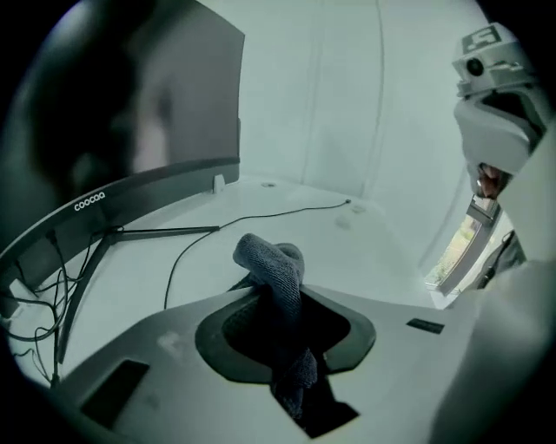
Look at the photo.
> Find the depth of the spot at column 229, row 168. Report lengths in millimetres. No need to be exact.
431
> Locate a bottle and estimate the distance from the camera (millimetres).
not visible
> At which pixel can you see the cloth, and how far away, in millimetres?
column 269, row 260, 100 millimeters
